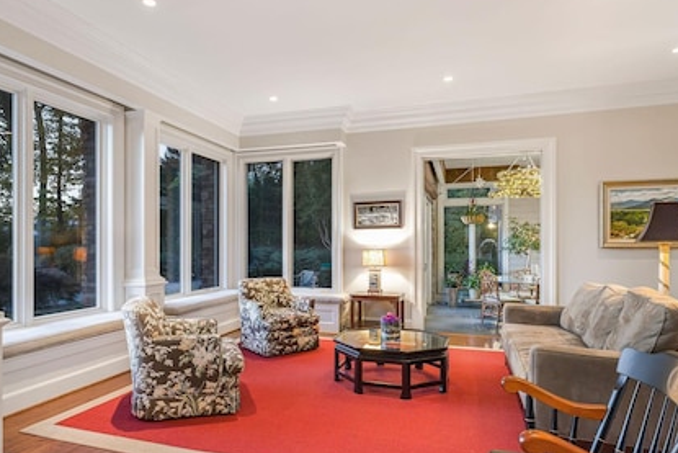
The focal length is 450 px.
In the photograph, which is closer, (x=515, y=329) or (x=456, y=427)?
(x=456, y=427)

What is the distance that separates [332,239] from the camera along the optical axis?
260 inches

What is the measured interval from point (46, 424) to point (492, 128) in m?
5.81

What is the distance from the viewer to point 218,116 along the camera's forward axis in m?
6.13

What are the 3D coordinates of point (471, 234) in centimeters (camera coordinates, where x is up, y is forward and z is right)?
(-19, 975, 275)

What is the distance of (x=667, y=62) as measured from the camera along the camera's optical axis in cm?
503

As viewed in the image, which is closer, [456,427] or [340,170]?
[456,427]

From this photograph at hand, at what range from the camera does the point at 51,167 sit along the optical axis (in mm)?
4025

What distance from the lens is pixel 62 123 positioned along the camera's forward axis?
13.7ft

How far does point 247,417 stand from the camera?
317cm

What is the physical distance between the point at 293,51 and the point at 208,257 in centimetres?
326

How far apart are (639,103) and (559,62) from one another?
1.54 meters

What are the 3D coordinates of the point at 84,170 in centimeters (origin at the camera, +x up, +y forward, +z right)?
(55, 442, -258)

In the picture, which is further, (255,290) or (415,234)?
(415,234)

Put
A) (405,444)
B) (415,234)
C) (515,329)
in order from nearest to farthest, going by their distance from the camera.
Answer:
(405,444) → (515,329) → (415,234)

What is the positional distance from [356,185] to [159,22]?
139 inches

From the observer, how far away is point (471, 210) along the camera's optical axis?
9.62 metres

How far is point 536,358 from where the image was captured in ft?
9.10

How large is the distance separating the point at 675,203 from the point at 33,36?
5256 mm

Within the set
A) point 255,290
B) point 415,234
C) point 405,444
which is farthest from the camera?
point 415,234

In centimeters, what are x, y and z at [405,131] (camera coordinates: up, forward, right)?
(131, 649, 92)

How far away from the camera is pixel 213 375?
320 cm

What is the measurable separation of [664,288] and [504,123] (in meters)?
2.83
